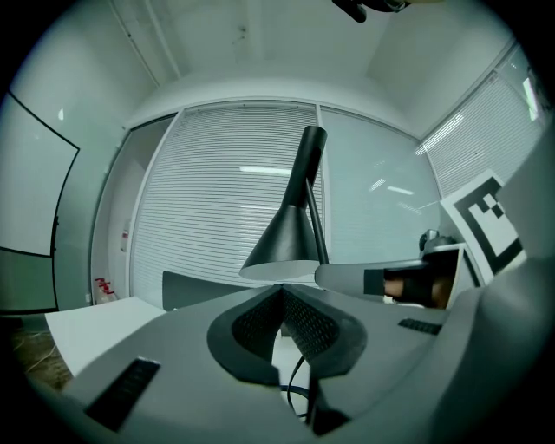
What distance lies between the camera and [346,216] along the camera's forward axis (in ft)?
2.263

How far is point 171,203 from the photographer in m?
0.663

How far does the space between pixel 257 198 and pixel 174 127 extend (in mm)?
1046

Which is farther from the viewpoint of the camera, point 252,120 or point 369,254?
point 252,120

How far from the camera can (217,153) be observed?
0.747 metres

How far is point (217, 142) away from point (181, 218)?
0.549 metres

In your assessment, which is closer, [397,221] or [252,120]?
[397,221]

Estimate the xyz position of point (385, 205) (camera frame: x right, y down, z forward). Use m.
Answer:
(0.692, -0.105, 0.710)

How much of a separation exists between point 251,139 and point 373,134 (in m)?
0.990

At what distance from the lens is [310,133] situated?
0.208m

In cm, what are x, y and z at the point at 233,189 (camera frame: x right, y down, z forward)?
(-25.1, -17.7, 69.5)

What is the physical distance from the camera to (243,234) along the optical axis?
2.115 ft

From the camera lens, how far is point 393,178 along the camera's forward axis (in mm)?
756

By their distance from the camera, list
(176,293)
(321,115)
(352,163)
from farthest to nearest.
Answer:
(321,115) > (352,163) > (176,293)

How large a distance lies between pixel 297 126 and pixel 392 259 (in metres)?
1.097

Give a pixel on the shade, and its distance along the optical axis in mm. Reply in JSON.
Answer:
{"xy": [284, 244], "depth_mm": 178}

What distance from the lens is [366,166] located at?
764 mm

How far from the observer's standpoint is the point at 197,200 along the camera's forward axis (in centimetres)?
67.3
